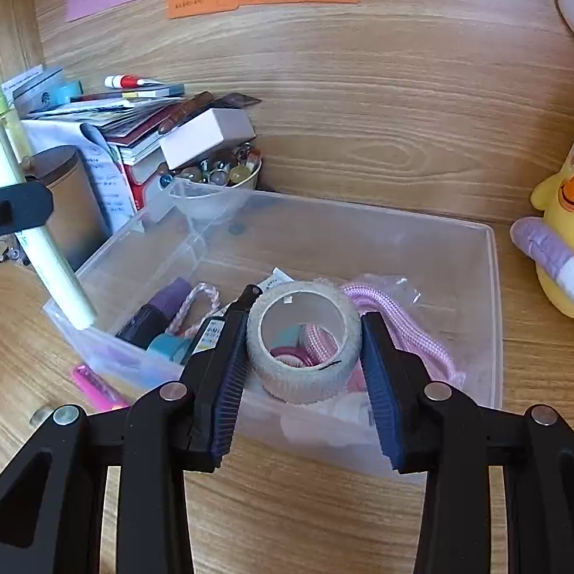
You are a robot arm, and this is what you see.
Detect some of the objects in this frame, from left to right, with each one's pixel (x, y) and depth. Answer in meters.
1. bright pink pen: [102, 397], 0.210 m
2. pink braided rope: [211, 292], 0.286 m
3. white small box: [214, 129], 0.318 m
4. clear plastic bin: [230, 240], 0.324 m
5. pink braided rope: [406, 334], 0.221 m

